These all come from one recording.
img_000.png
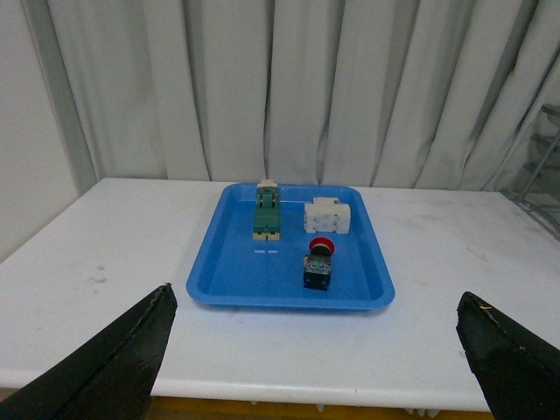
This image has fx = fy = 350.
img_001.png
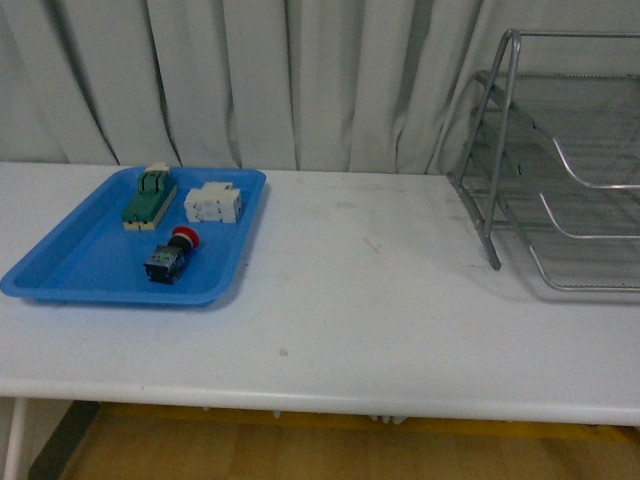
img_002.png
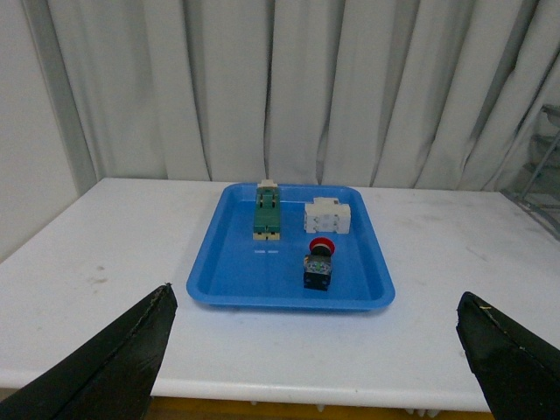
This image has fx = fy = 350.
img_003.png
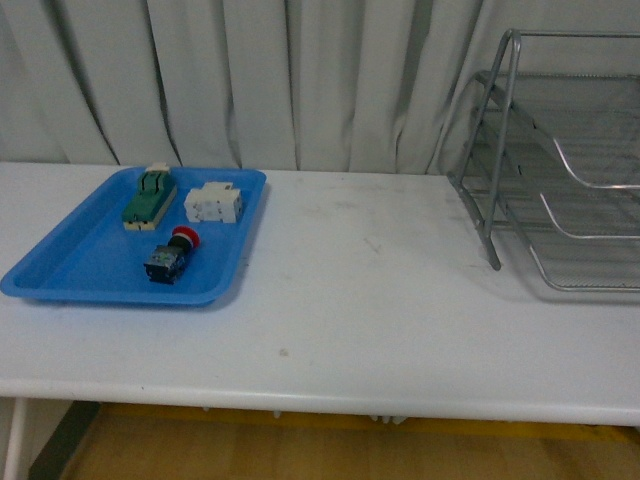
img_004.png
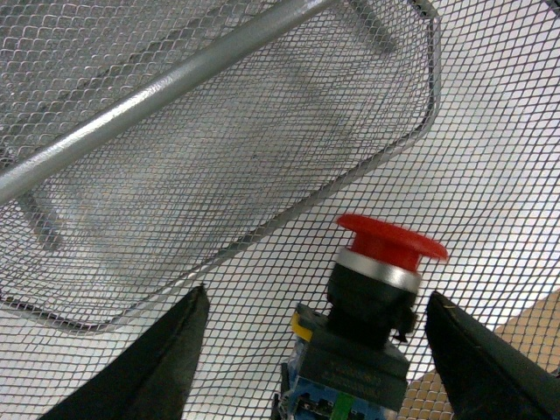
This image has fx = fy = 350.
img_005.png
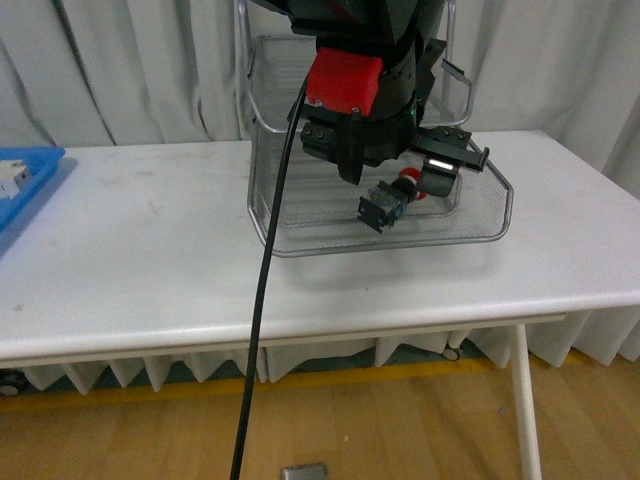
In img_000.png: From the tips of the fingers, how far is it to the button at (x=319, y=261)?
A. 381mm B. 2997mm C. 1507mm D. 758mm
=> A. 381mm
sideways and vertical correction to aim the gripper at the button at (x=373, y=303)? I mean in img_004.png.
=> 18mm to the right, 2mm down
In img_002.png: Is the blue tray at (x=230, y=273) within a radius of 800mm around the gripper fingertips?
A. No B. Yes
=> B. Yes
